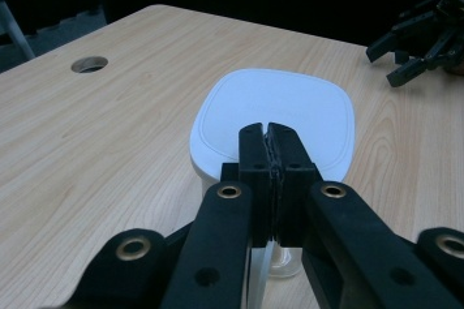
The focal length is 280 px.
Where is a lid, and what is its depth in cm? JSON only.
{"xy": [293, 99], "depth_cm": 15.9}
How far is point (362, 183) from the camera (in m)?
0.259
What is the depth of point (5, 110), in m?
0.328
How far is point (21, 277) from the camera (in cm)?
19.4
